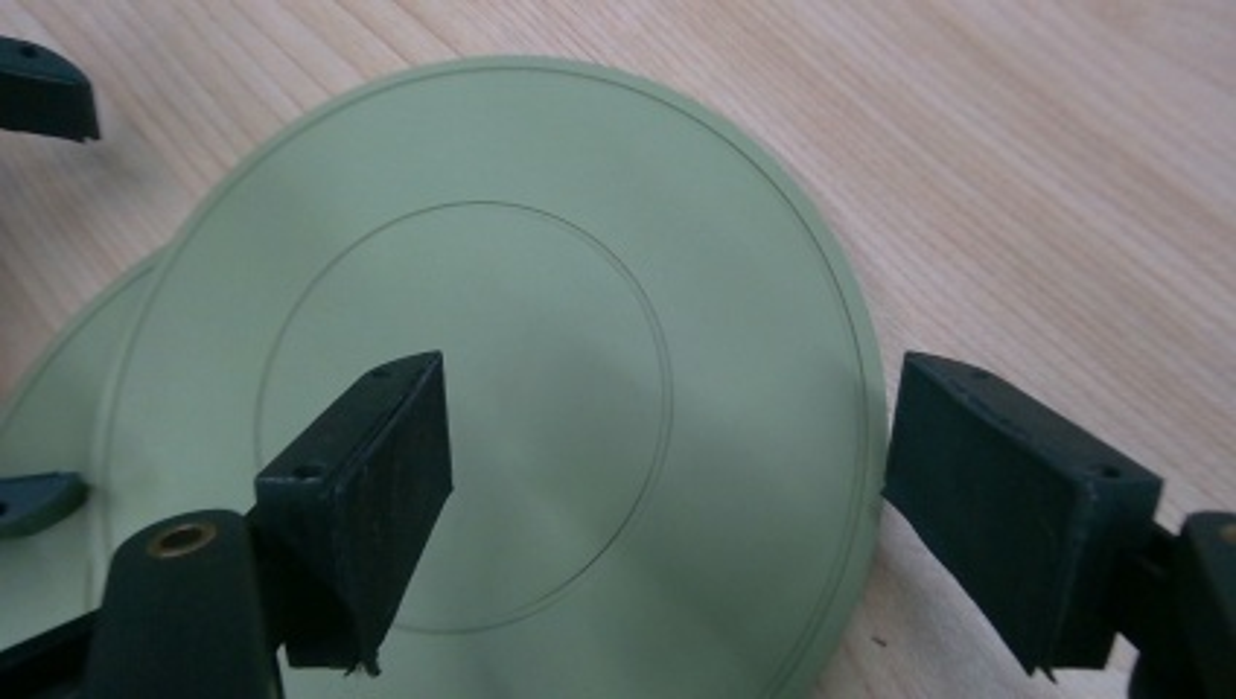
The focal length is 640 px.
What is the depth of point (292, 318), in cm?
13.8
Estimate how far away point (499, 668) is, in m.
0.12
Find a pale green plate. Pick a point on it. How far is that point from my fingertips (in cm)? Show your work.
Where the fingertips would meet: at (667, 385), depth ≈ 11.2 cm
Pale green plate: at (511, 214), depth ≈ 13.8 cm
Ahead = object depth - fingertip depth = 13.8 - 11.2 = 2.6 cm
Right of the fingertips ≈ -3.2 cm
Down from the fingertips ≈ -3.6 cm
Straight-line distance = √(ahead² + right² + down²) = √(2.6² + (-3.2)² + (-3.6)²) = 5.5 cm
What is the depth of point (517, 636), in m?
0.12
